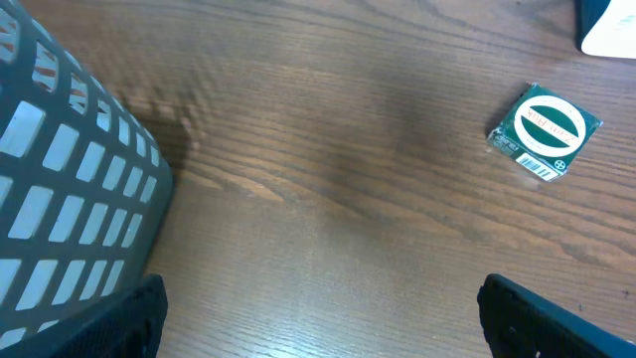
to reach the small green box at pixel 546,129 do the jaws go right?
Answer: Yep
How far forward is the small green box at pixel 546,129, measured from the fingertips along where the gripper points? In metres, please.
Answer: That'd be 0.194 m.
